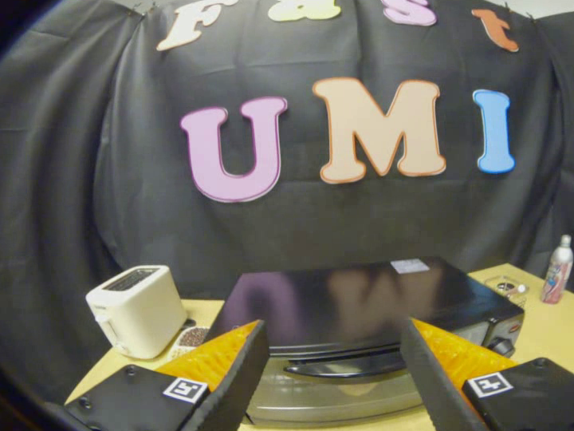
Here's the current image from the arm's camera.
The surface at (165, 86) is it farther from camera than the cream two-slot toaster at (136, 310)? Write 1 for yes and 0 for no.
1
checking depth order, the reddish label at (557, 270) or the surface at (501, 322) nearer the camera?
The surface at (501, 322).
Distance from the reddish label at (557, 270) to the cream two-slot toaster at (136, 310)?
About 87cm.
